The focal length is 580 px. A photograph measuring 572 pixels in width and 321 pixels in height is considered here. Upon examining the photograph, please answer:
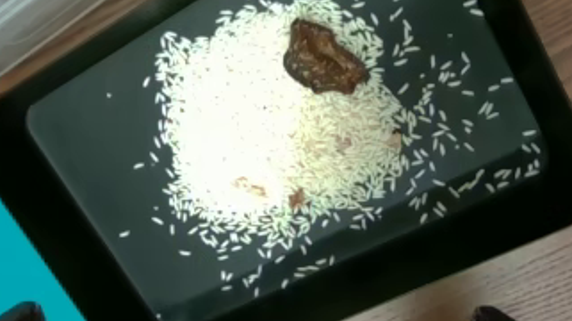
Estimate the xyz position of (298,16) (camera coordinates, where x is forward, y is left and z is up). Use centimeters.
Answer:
(29.0, -0.6, 7.3)

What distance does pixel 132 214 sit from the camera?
34.1 cm

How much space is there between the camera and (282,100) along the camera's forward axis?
305mm

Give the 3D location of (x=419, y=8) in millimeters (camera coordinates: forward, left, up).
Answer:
(284, -65, 75)

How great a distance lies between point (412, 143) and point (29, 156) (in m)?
0.216

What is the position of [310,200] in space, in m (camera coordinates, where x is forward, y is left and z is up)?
(0.325, -0.013, -0.022)

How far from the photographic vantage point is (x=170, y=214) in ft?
1.109

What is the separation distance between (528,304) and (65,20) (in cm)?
30.0

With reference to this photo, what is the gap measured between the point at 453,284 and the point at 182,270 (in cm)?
15.7

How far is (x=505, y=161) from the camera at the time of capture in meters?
0.307

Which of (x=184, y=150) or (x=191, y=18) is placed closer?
(x=191, y=18)

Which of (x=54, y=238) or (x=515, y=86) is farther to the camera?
(x=54, y=238)

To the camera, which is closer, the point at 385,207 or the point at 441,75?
the point at 441,75

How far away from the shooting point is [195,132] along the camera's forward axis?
0.318 meters

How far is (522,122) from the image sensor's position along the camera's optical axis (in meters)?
0.299

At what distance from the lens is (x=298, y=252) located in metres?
0.338

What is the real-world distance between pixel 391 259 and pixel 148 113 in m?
0.156

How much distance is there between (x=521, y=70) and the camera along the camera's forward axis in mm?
288

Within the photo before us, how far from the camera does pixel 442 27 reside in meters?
0.287

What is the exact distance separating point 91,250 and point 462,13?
9.68 inches

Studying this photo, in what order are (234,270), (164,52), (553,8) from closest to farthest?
1. (553,8)
2. (164,52)
3. (234,270)

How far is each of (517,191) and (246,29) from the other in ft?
0.541

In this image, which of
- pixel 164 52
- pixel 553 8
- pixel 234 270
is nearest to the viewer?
pixel 553 8
